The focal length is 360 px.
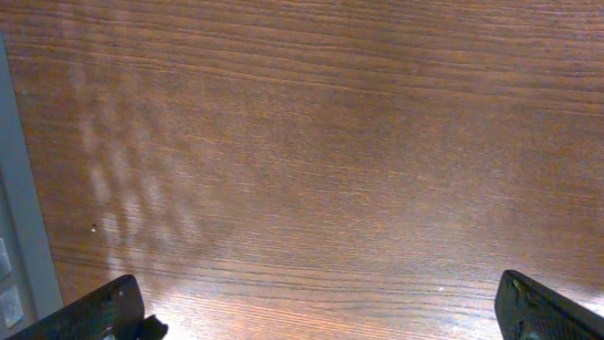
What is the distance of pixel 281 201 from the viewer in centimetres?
26.6

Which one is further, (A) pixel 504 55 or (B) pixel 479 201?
(B) pixel 479 201

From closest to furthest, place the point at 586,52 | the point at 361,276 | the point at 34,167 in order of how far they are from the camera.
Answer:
the point at 586,52
the point at 361,276
the point at 34,167

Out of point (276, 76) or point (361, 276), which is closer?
point (276, 76)

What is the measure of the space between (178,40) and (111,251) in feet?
0.587

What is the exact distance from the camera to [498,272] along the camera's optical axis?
252 millimetres

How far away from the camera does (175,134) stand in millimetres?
267

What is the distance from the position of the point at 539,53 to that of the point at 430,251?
0.490 ft

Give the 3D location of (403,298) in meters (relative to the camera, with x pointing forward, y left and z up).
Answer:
(0.269, -0.077, -0.097)

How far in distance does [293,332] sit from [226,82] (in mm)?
202

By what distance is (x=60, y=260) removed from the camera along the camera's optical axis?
31.1 cm

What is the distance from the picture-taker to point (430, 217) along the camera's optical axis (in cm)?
25.1

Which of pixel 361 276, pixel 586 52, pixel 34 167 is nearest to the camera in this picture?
pixel 586 52

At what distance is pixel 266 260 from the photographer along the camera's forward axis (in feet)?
0.920

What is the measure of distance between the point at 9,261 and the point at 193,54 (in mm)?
195

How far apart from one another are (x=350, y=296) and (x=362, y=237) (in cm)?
5.0

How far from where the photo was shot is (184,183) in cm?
27.5

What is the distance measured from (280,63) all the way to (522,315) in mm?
203

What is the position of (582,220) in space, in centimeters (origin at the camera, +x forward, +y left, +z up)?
(23.3, -19.2, -3.5)

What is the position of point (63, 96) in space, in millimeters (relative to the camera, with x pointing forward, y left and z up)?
(274, 177, 54)

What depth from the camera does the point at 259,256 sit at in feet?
0.920

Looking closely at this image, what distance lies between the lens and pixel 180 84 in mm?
257

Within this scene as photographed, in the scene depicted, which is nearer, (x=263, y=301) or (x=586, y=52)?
(x=586, y=52)
